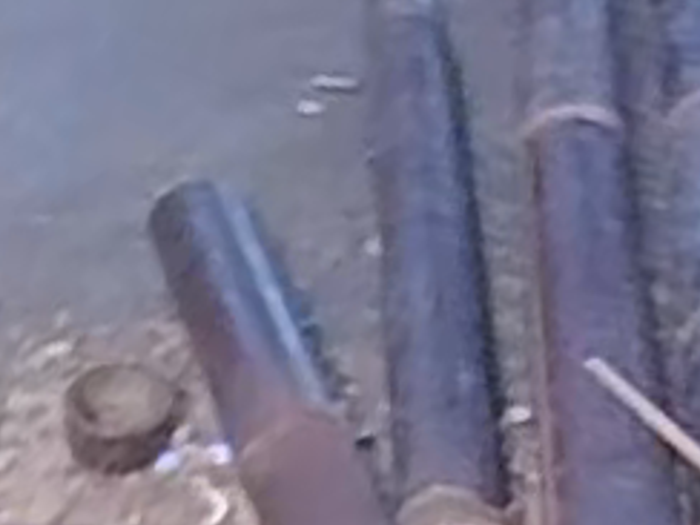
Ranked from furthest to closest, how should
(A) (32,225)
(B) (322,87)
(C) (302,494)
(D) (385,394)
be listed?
(B) (322,87) → (A) (32,225) → (D) (385,394) → (C) (302,494)

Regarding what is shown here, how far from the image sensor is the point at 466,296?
0.942 m

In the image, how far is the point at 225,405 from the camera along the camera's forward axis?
0.910m

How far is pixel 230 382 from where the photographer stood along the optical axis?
90.8cm

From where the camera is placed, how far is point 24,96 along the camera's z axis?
1.110m

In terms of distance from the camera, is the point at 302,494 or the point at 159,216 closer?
the point at 302,494

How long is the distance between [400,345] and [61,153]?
0.300 meters

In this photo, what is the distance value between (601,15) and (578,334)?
289 mm

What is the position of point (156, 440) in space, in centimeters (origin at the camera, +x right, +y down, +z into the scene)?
(-10.1, 9.3, 89.0)

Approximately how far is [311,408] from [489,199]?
0.270m

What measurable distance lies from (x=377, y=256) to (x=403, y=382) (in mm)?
97

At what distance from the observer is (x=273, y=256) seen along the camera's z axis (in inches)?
37.99

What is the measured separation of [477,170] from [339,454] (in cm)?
30.2

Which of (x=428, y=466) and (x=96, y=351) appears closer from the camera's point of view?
(x=428, y=466)

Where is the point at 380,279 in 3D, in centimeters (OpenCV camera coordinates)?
(1.7, 1.0, 96.6)

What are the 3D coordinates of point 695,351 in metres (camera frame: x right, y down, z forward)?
(0.172, 0.044, 0.871)

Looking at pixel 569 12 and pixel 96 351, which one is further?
pixel 569 12

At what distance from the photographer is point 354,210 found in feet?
3.460

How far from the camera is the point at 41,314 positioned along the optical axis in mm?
972

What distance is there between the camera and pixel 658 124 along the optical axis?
102.3 centimetres

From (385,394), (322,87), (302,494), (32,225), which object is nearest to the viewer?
(302,494)

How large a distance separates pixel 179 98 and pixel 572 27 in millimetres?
258

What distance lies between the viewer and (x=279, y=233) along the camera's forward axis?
1.021 metres
